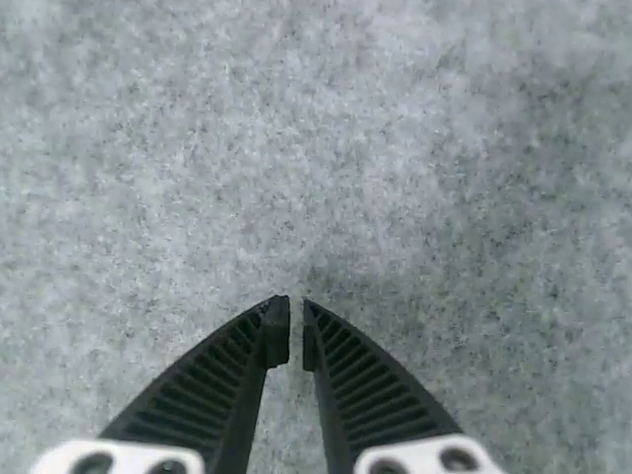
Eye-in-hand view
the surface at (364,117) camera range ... 14.7 centimetres.
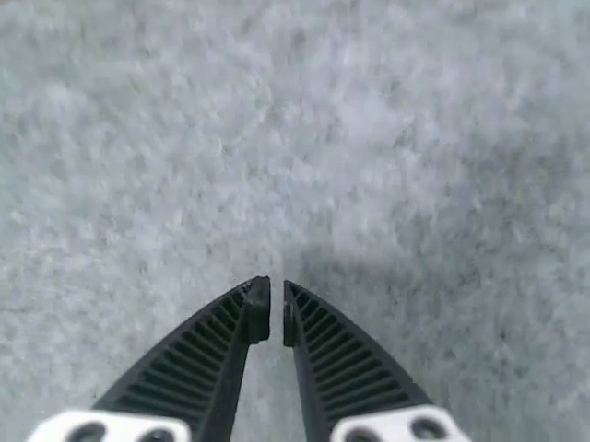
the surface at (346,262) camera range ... 15.5 centimetres.
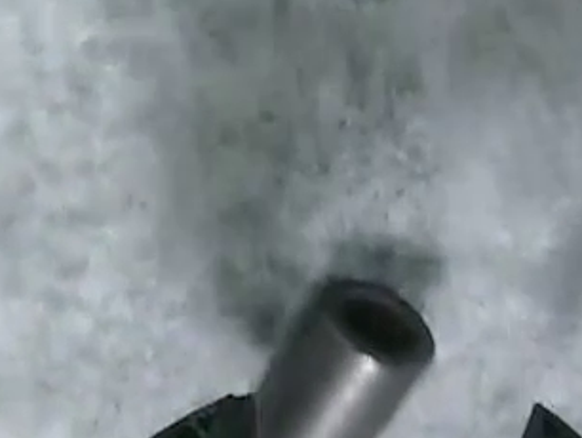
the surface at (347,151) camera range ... 11.1 centimetres.
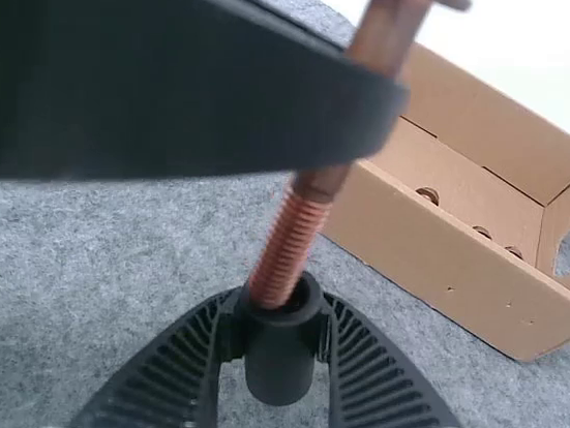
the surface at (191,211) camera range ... 28.9 centimetres.
